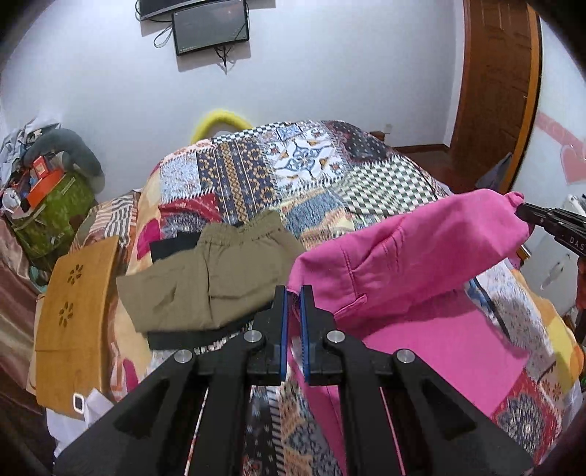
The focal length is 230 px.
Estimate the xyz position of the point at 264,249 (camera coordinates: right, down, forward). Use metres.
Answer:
(-0.051, 0.025, 0.390)

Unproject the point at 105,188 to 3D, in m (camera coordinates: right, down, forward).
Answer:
(-1.294, -0.327, 1.112)

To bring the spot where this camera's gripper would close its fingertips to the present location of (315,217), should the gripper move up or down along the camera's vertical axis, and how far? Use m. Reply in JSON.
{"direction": "up", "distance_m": 0.068}

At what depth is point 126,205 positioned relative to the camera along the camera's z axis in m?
0.67

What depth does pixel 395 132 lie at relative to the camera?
1640mm

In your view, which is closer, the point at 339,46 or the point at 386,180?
the point at 386,180

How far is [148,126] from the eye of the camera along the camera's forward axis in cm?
101.6

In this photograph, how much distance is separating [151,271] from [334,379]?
0.42 metres

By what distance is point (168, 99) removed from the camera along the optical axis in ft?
3.16

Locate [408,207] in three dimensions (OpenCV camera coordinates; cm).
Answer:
(25.7, -6.4, 45.7)

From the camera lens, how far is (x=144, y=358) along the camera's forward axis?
257 mm

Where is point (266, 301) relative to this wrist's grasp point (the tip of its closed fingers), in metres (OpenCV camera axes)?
(-0.041, 0.065, 0.198)

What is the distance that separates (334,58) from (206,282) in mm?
1472

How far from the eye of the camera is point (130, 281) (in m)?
0.34

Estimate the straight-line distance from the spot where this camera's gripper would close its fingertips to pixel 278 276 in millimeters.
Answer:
218

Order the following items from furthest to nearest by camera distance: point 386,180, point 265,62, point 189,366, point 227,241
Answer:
point 265,62 > point 386,180 > point 227,241 > point 189,366

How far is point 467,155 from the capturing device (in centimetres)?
158.2

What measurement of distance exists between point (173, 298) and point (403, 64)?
6.448 ft

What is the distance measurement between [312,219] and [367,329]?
0.23m

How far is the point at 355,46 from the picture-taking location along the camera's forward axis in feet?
3.45

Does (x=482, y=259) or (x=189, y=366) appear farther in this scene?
(x=482, y=259)

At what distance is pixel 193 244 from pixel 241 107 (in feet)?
3.55

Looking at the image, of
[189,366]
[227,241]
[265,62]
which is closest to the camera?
[189,366]

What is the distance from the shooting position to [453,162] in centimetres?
170.8

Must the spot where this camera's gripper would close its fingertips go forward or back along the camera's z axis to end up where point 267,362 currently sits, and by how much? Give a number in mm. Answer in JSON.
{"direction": "back", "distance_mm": 61}

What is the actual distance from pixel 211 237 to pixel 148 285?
155 millimetres

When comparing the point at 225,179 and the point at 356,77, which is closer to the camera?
the point at 225,179
